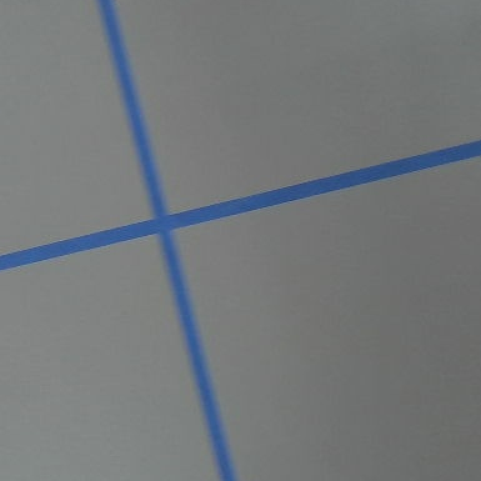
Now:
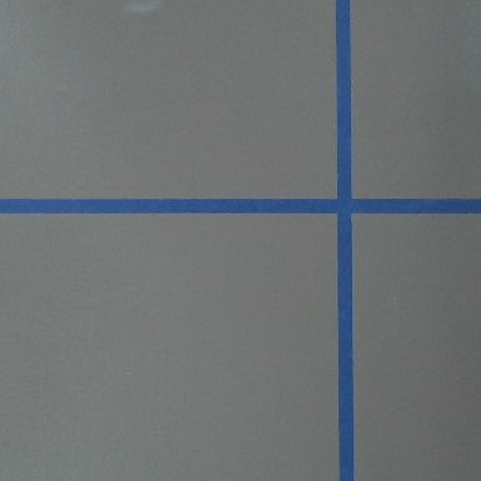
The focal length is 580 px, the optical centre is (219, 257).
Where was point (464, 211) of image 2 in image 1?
[282, 201]
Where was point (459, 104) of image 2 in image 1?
[252, 95]
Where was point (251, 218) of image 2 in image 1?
[75, 257]
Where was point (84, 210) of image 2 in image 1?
out of view
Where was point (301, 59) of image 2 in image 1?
[87, 87]
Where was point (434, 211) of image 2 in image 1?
[253, 208]
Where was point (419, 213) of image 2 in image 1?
[238, 213]
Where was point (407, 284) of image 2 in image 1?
[243, 286]
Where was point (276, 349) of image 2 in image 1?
[130, 381]
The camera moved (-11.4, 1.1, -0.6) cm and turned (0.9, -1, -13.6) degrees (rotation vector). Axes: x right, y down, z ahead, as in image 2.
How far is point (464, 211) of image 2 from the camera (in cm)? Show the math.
Match in image 1: (282, 201)
Lens distortion: small
Corrected for the turn = (282, 201) rotated by (-0.9, 1, 13.6) degrees = (302, 228)
Disparity in x = 302 − 464 = -162 px
Pixels from centre = 302 − 219 = 83 px
Depth = (focal length × move right − pixels from centre × move ahead) / disparity = (580 × (-11.4) − 83 × (-0.6)) / (-162) = (-6612 − (-49.8)) / (-162) = -6562.2 / (-162) = 40.5 cm
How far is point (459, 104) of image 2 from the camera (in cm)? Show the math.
Match in image 1: (252, 95)
Lens distortion: small
Corrected for the turn = (252, 95) rotated by (-0.9, 1, 13.6) degrees = (298, 118)
Disparity in x = 298 − 459 = -161 px
Pixels from centre = 298 − 219 = 79 px
Depth = (focal length × move right − pixels from centre × move ahead) / disparity = (580 × (-11.4) − 79 × (-0.6)) / (-161) = (-6612 − (-47.4)) / (-161) = -6564.6 / (-161) = 40.8 cm
